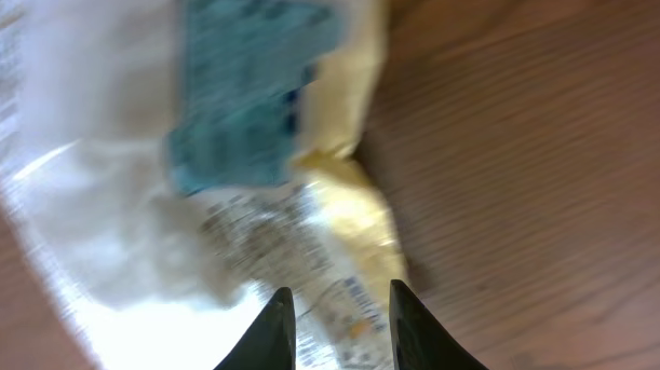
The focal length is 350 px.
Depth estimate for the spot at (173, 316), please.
around 5.4 inches
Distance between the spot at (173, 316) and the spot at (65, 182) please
around 2.5 inches
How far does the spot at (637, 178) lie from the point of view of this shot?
around 6.5 inches
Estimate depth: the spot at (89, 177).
around 4.9 inches
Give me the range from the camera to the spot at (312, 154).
around 5.1 inches
